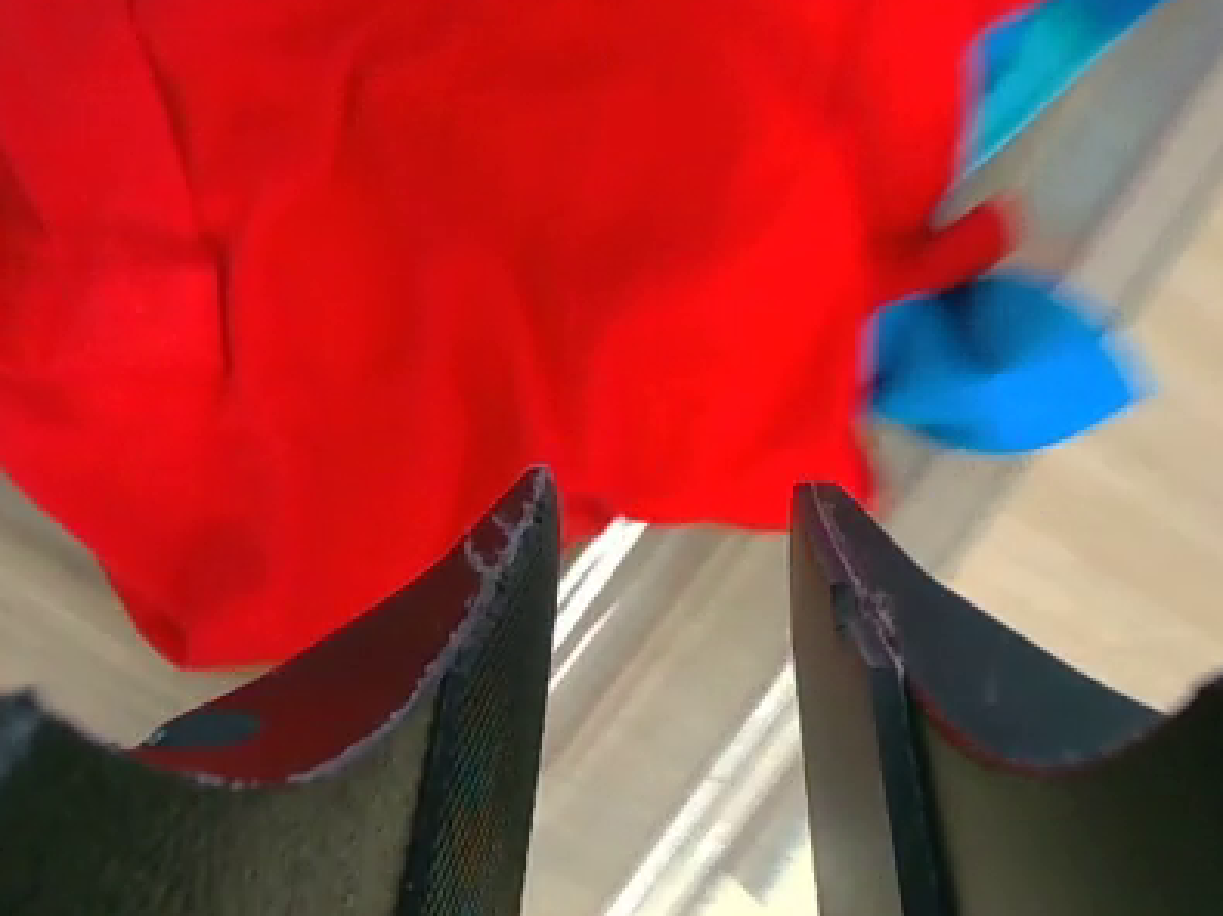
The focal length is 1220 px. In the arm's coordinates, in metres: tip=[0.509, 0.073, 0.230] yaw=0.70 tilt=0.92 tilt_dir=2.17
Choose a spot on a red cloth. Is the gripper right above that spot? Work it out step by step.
Red cloth: pixel (462, 100)
Where the gripper would land: (613, 460)
Gap right in the picture ~ -0.033 m
Gap up in the picture ~ 0.080 m
Picture right, in the arm's axes = (cos(yaw), sin(yaw)) = (cos(0.70), sin(0.70)) = (0.765, 0.644)
Picture up, in the arm's axes = (-sin(yaw), cos(yaw)) = (-0.644, 0.765)
Move = gap right * picture right + gap up * picture up = -0.033 * (0.765, 0.644) + 0.080 * (-0.644, 0.765) = (-0.077, 0.040) m
New position = tip + move = (0.509, 0.073) + (-0.077, 0.040) = (0.432, 0.113) m
Distance to move = sqrt((-0.077)**2 + 0.040**2) = 0.087 m
Lined up (within 0.02 m)? 0.087 >= 0.02, so no
